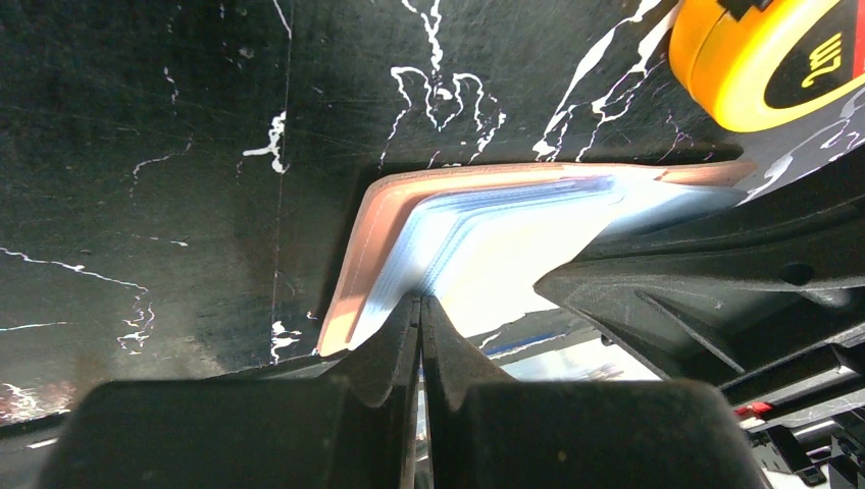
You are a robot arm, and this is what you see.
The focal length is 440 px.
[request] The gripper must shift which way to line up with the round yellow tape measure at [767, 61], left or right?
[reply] Right, as far as I can tell.
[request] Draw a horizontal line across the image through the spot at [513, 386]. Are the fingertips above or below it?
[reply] The fingertips appear above the spot at [513, 386] in the image.
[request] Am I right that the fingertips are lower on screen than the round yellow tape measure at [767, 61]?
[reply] Yes.
